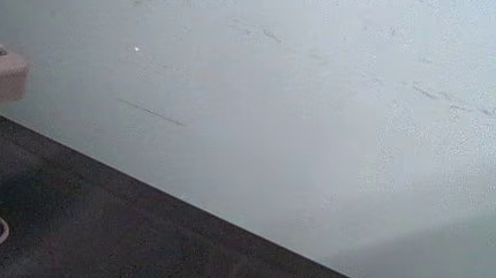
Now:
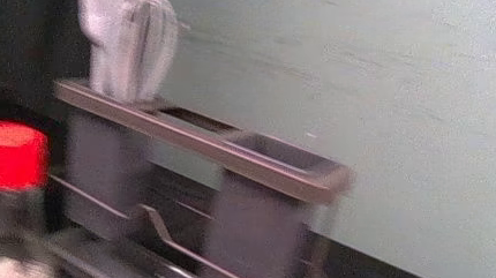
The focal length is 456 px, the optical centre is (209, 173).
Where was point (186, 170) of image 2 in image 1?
out of view
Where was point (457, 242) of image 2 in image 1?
[288, 176]
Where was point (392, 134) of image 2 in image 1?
[226, 52]
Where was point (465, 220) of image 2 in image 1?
[296, 152]
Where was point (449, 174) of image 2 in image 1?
[283, 101]
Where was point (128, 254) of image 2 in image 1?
out of view
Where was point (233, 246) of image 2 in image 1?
out of view
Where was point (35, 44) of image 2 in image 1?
out of view
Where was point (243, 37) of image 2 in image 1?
out of view
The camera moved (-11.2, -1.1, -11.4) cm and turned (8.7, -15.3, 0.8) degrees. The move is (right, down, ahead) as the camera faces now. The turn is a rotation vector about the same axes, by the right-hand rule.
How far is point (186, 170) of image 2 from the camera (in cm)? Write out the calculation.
Match in image 1: out of view, so can't triangulate
Depth ≈ 102.0 cm
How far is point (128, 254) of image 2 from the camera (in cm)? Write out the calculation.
Match in image 1: out of view, so can't triangulate
Depth ≈ 42.6 cm
